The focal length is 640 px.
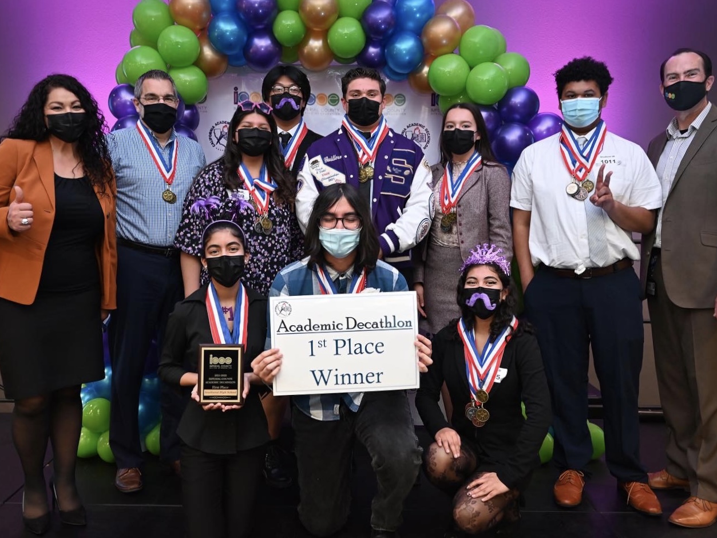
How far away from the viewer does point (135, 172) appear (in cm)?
326

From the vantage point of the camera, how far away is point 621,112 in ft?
17.2

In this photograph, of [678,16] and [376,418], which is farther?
[678,16]

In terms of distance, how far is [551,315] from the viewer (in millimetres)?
3232

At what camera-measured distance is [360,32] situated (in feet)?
12.6

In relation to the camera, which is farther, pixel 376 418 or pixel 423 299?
pixel 423 299

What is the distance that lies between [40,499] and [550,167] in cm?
293

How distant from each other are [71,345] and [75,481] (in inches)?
30.6

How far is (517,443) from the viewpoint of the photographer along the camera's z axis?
2690mm

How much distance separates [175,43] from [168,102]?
0.66 m

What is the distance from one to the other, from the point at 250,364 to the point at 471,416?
3.30 feet

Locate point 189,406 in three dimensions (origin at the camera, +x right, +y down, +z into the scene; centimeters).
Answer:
(-71, 58, 271)

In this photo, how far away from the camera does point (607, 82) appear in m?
3.20

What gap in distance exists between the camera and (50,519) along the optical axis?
3.03 meters

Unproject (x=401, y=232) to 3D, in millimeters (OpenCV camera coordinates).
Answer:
(218, -187, 3239)

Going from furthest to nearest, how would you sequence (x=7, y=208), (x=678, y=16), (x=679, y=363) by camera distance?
(x=678, y=16) > (x=679, y=363) > (x=7, y=208)

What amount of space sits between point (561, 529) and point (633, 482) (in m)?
0.50

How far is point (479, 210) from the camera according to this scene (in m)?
3.45

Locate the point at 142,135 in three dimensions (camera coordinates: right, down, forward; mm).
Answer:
(-1117, -687, 3330)

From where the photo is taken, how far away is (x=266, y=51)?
3922 mm

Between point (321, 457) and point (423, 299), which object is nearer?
point (321, 457)

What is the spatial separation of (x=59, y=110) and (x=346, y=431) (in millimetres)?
1911

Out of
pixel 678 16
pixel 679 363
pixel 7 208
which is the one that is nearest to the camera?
pixel 7 208
